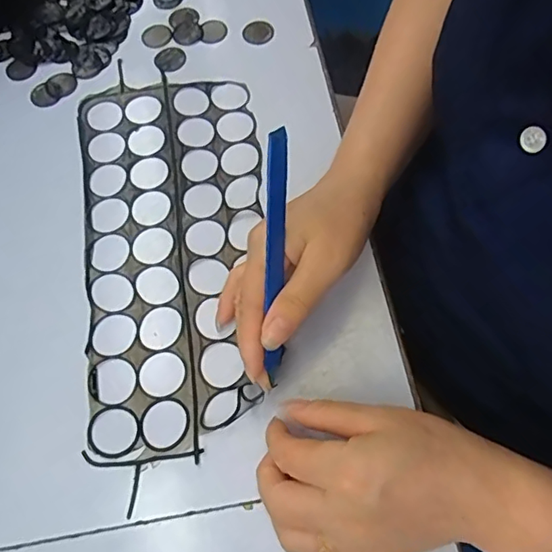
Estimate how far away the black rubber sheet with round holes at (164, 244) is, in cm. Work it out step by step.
Endpoints: (121, 60), (130, 517)
Real span ~ 34.1 cm
Span in pixels = sqrt((130 - 121)**2 + (517 - 60)**2) = 457 px
Focal length ~ 540 px
Depth = focal length * real span / span in pixels = 540 * 34.1 / 457 = 40.3 cm
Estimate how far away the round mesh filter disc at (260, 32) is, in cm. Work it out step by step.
Endpoints: (242, 33), (274, 33)
Real span ~ 2.9 cm
Span in pixels = 274 - 242 = 32 px
Depth = focal length * real span / span in pixels = 540 * 2.9 / 32 = 48.9 cm
